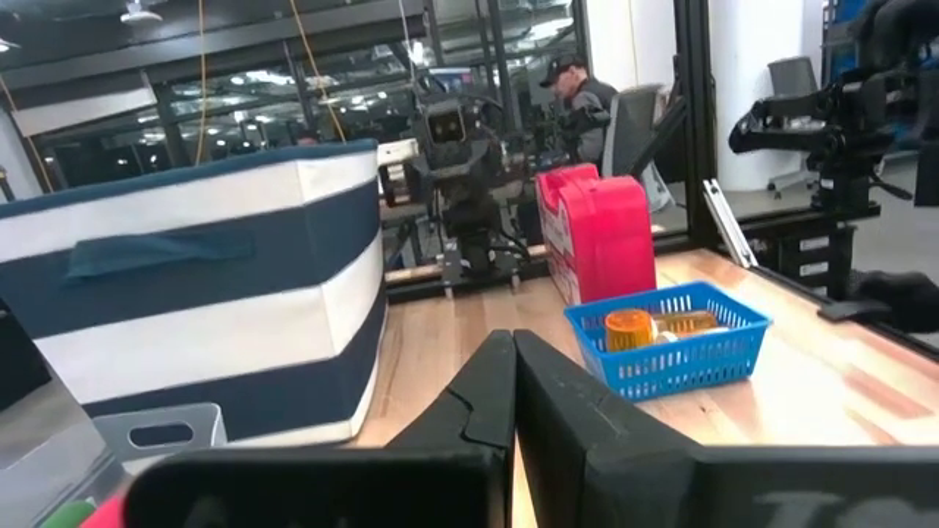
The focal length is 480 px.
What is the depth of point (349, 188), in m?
0.459
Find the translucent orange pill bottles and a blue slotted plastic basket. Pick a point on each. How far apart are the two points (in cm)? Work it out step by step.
Translucent orange pill bottles: at (630, 330), depth ≈ 40.7 cm
Blue slotted plastic basket: at (690, 357), depth ≈ 39.6 cm
Offset in the image plane ≈ 5.2 cm
Depth offset = 40.7 − 39.6 = 1.1 cm
Straight-line distance = √(offset in the image plane² + depth offset²) = √(5.2² + 1.1²) = 5.3 cm
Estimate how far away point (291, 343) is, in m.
0.410
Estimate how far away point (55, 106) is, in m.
3.745
